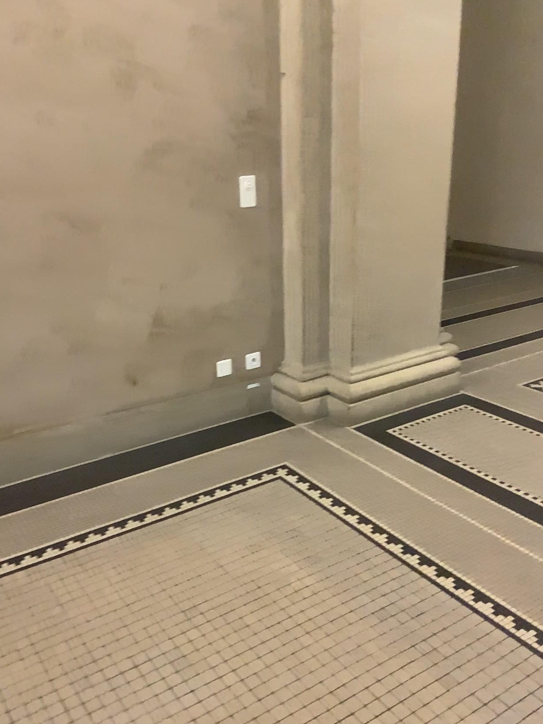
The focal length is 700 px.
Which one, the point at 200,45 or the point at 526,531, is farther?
the point at 200,45

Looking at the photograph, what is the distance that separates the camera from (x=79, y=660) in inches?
79.5

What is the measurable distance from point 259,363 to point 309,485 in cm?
92

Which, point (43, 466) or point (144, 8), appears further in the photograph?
point (43, 466)

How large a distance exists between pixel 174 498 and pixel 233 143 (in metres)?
1.65

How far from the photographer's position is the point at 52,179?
9.36 feet

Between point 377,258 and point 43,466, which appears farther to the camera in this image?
point 377,258

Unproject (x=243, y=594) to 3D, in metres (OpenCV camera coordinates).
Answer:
(-0.09, 0.77, 2.29)

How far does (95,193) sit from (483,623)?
7.30 feet

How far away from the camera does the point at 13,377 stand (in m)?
2.97

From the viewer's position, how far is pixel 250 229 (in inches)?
136

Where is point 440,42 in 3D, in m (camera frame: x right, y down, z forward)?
(0.81, -1.53, 3.36)

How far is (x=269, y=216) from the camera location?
351 cm

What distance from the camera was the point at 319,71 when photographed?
3.23 m

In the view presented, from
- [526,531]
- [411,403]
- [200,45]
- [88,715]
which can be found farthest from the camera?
[411,403]

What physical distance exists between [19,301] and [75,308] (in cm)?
24

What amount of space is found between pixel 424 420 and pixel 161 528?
5.08 feet

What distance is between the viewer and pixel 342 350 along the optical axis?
356cm

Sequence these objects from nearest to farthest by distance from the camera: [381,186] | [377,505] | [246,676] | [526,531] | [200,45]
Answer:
[246,676] → [526,531] → [377,505] → [200,45] → [381,186]

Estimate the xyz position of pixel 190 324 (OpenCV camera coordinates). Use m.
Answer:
(-0.39, -0.18, 3.41)

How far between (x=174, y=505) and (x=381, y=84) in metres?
2.11

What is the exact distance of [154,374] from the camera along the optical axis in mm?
3369

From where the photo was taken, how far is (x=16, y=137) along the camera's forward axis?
2.73 m
